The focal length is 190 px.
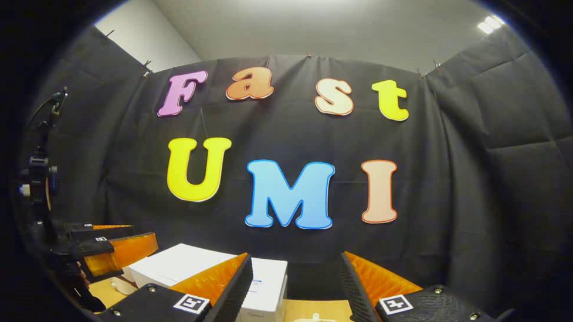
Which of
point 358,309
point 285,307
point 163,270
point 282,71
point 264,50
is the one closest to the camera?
point 358,309

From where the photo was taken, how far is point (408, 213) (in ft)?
2.133

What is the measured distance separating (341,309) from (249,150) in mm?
815

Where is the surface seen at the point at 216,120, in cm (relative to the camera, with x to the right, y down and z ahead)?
(-31.4, -20.9, 78.5)

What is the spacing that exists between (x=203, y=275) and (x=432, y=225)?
0.837 m

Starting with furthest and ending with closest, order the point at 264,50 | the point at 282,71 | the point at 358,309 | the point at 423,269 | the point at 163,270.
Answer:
the point at 264,50, the point at 282,71, the point at 423,269, the point at 163,270, the point at 358,309

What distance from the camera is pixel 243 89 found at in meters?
0.814

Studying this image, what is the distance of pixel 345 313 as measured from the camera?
0.428 m

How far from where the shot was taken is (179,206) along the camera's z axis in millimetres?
710

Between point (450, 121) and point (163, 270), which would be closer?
point (163, 270)

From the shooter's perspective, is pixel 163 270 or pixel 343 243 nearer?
pixel 163 270

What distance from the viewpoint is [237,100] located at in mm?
803

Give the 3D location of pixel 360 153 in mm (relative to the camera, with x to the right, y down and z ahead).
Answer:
(305, -39, 726)

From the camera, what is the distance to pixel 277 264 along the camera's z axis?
1.650ft

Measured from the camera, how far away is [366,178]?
0.703m

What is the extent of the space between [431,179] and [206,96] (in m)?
1.129

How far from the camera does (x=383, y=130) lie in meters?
0.740

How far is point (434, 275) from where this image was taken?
0.470 metres

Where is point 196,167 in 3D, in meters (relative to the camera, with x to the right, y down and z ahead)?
(-0.393, 0.023, 0.745)

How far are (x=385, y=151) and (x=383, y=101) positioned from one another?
0.288 meters

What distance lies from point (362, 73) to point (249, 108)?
0.604m

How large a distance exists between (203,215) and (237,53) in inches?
83.81

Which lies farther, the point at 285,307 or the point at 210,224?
the point at 210,224
